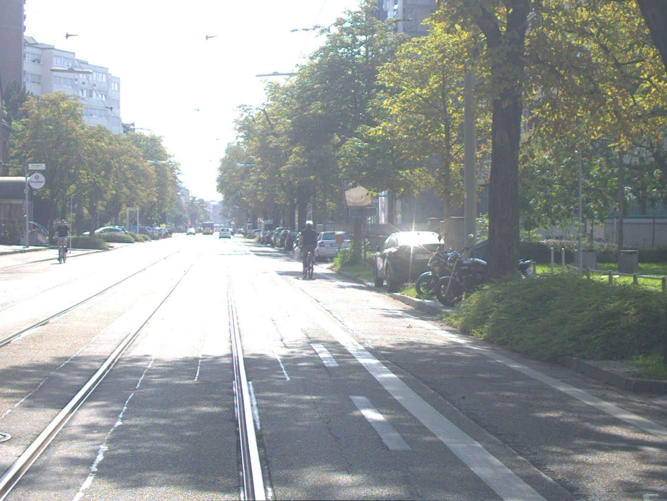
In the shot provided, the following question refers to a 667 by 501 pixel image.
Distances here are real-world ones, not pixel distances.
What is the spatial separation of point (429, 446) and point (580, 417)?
2.54 meters

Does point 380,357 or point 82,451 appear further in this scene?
point 380,357

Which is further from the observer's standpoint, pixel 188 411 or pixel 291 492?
pixel 188 411

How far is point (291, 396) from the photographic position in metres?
13.2

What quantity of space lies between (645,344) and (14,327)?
9.78 m

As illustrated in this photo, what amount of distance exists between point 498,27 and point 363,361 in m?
10.7

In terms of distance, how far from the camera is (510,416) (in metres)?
12.2

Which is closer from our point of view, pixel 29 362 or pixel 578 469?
pixel 578 469

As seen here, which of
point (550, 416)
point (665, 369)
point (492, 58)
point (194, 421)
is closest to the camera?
point (194, 421)

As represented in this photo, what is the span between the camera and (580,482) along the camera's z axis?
8.84m

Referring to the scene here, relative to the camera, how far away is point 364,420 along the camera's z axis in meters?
11.5

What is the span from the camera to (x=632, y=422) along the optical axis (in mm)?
12182

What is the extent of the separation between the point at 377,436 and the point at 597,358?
6856mm

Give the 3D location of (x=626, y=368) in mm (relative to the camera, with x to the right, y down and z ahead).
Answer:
(3338, 1333, 16323)

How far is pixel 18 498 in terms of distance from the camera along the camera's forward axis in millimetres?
8221

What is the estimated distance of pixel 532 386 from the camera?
14706mm

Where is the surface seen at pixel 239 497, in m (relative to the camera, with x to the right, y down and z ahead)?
(-0.54, 1.41, 8.21)

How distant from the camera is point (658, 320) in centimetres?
1733

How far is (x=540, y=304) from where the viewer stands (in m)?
21.0

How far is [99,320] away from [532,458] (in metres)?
14.5

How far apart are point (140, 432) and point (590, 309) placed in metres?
9.34

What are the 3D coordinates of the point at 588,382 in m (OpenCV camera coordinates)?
(2.82, 1.45, 15.84)

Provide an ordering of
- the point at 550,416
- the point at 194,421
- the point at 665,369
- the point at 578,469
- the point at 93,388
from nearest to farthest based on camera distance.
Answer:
1. the point at 578,469
2. the point at 194,421
3. the point at 550,416
4. the point at 93,388
5. the point at 665,369
